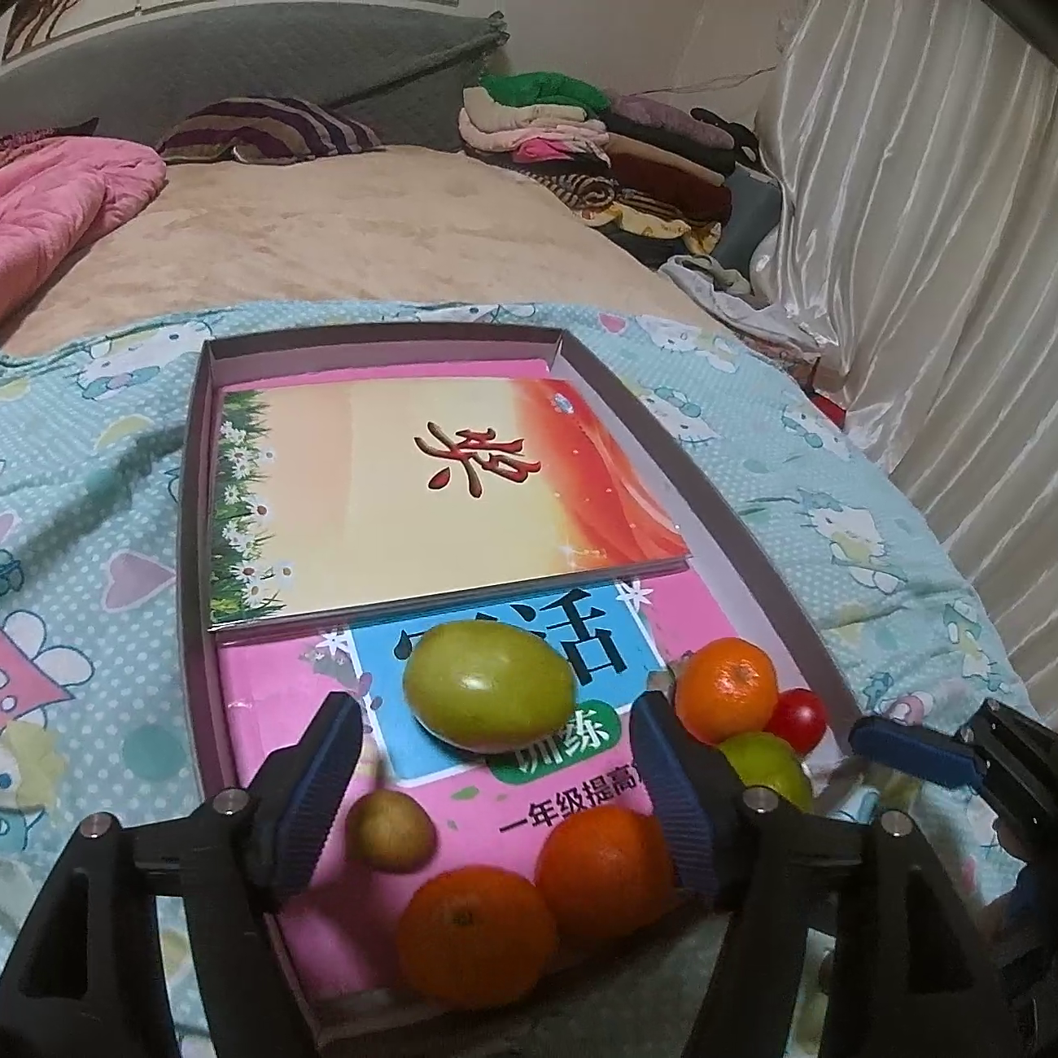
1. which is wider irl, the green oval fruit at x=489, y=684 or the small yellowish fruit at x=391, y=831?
The green oval fruit.
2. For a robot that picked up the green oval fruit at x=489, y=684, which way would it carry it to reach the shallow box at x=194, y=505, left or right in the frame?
Left.
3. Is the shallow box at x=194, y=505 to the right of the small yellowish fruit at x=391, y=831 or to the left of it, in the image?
Left.
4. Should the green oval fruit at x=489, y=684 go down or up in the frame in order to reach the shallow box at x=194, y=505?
Up.
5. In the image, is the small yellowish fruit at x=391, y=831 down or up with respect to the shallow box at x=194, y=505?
Down.
